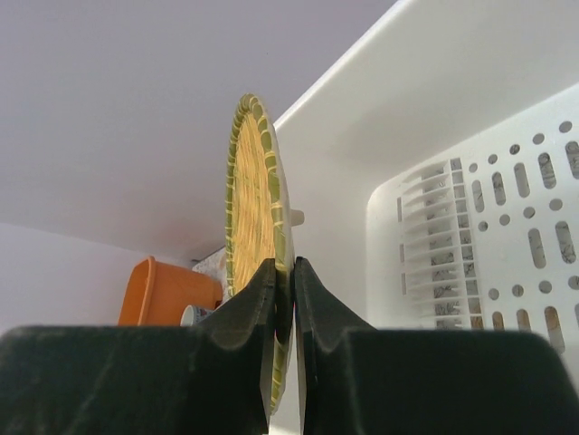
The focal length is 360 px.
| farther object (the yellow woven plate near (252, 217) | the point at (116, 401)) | yellow woven plate near (252, 217) |
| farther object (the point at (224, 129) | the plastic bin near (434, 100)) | point at (224, 129) |
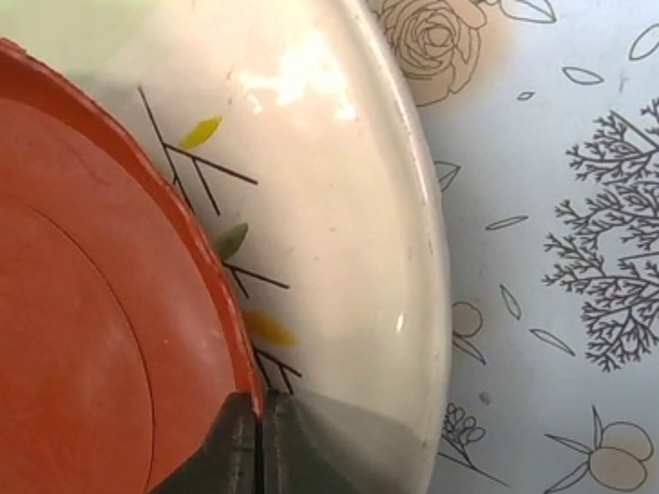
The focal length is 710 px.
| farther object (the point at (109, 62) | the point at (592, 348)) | point at (109, 62) |
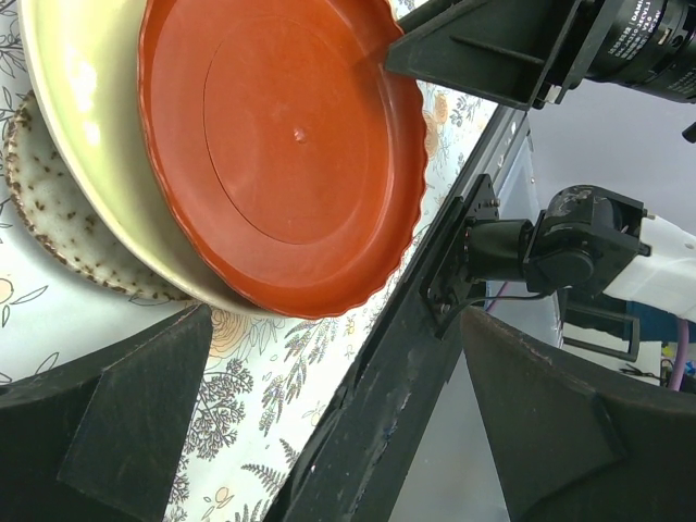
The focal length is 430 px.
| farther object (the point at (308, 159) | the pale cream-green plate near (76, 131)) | point at (308, 159) |
